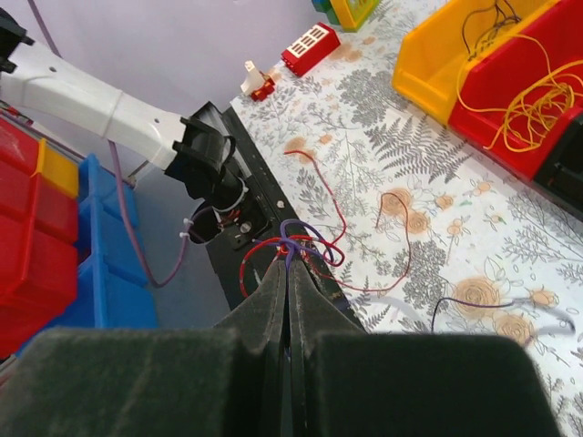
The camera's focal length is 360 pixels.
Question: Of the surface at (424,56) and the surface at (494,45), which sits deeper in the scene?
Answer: surface at (424,56)

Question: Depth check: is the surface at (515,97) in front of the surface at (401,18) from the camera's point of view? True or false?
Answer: true

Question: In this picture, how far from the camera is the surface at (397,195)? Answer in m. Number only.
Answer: 0.443

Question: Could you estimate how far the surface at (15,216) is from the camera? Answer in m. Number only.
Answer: 0.486

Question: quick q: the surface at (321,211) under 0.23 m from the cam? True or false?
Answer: false

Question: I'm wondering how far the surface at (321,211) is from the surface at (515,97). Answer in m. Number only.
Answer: 0.270

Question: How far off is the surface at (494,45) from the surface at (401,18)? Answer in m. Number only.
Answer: 0.285

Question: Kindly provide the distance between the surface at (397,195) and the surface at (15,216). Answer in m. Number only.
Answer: 0.512

